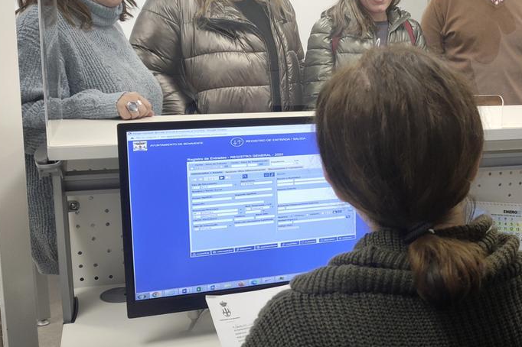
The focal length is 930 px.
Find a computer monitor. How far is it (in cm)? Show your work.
Position in the image: (223, 209)
Opposite edges: (122, 226), (332, 191)
Span in pixels = √((332 - 122)² + (226 - 191)²) = 213 px
Actual span ≈ 34.9 cm
Depth = focal length × actual span / span in pixels = 930 × 34.9 / 213 = 152.4 cm
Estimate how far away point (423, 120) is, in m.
1.076
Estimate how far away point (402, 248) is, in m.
1.096
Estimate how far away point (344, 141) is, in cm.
110.0
